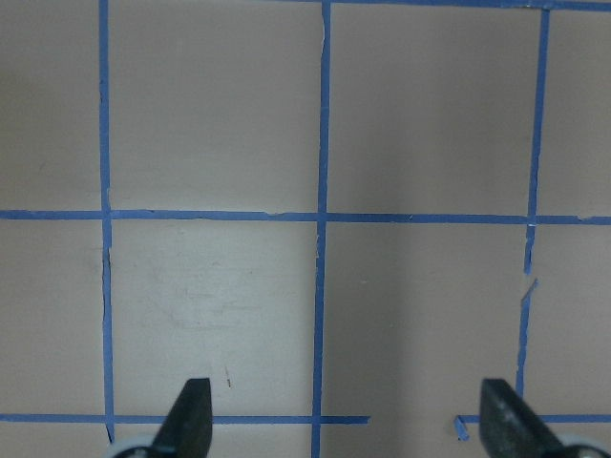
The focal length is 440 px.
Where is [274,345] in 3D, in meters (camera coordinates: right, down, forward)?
(-0.041, 0.135, 0.508)

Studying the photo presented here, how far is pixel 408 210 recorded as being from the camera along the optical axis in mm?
499

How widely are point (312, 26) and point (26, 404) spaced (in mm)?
536

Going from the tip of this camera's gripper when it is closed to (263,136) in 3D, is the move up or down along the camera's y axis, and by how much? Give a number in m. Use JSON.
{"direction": "up", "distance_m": 0.159}

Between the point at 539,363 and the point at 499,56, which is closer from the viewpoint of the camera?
the point at 499,56

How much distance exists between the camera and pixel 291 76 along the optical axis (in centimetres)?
48.2

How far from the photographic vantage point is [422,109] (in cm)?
48.9

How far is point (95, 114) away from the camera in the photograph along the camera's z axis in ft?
1.572

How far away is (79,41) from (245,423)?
0.463m

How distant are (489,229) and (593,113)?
174 mm

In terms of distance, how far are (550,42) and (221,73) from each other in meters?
0.365

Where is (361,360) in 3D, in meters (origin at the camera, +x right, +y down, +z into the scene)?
(0.060, 0.153, 0.512)

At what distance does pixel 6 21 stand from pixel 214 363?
1.425 feet

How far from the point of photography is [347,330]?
50.9 centimetres

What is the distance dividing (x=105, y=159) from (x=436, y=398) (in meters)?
0.465

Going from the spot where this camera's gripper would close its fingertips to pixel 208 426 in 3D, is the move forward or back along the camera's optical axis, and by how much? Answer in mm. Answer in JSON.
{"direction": "back", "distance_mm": 19}

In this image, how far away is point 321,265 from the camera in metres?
0.501

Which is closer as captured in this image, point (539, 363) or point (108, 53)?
point (108, 53)

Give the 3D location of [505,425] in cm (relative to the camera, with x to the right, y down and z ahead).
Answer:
(5.6, 5.7, 12.7)

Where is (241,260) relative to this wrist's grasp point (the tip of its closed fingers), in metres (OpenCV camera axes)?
(-0.089, -0.021, 0.338)

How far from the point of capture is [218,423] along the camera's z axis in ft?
1.685

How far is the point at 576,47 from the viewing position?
48.8cm

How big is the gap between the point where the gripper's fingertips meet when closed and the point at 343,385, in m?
0.376

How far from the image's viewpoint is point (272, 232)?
496mm
